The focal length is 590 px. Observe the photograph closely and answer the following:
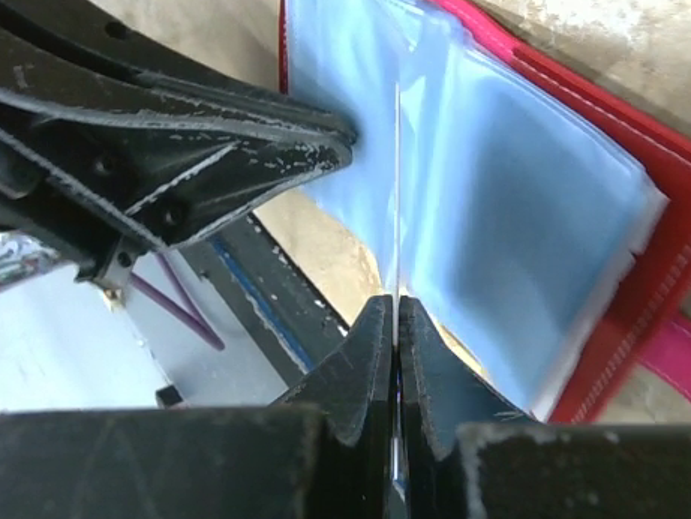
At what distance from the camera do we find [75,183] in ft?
0.64

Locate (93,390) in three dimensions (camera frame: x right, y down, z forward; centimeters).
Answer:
(-104.0, 54.3, 256.6)

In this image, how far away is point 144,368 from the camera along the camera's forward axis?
264.5 centimetres

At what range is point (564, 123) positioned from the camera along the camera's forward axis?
0.407 feet

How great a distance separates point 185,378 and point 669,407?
63.8 centimetres

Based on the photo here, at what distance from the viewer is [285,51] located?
0.20m

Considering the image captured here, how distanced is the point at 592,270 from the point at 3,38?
0.556 ft

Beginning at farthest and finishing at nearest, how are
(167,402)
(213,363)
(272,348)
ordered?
(167,402), (213,363), (272,348)

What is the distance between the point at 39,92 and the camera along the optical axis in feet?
0.56

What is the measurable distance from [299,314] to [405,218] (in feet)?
0.51

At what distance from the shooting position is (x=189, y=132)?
0.624 ft

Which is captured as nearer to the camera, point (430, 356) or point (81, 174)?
point (430, 356)

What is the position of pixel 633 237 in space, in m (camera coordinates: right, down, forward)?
(0.062, -0.005, 0.121)

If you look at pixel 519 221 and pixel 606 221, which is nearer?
pixel 606 221

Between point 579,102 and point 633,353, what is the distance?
0.06 meters

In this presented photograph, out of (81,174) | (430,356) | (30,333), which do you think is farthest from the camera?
(30,333)

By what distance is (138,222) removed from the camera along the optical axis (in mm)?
209

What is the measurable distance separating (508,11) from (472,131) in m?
0.03

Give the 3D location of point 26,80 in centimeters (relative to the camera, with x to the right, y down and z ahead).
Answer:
(-8.8, -5.0, 17.0)

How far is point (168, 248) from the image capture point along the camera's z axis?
221mm

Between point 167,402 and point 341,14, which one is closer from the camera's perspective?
point 341,14

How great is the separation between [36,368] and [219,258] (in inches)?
100.82

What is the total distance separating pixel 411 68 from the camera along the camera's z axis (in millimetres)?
158
